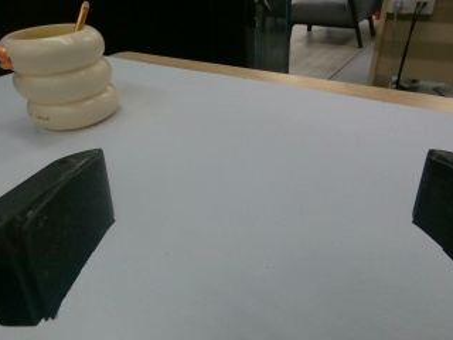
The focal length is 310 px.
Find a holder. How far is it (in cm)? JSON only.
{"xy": [60, 74], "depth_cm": 31.4}
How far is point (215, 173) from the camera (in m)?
0.273
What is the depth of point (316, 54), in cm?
299.0
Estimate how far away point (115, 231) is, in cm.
22.1
